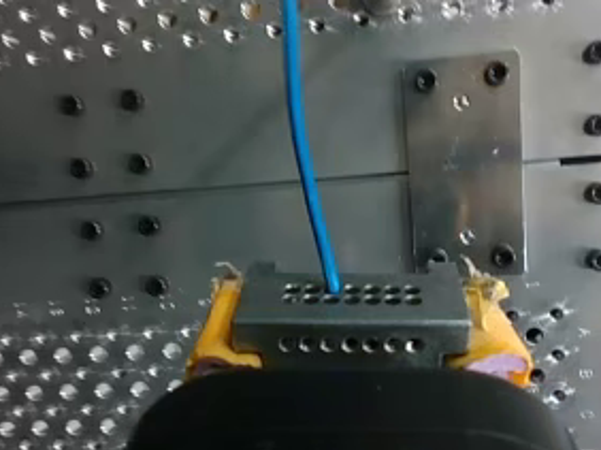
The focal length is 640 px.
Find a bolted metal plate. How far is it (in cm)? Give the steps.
Position in the image: (463, 90)
Opposite edges: (461, 57), (467, 258)
Apparent size = √((467 − 461)² + (258 − 57)²) = 201 px
Actual size ≈ 8.9 cm
Depth = focal length × actual size ÷ apparent size = 640 × 8.9 ÷ 201 = 28.3 cm
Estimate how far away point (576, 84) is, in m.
0.281
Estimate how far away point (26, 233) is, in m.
0.328
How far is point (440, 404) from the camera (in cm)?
8.2
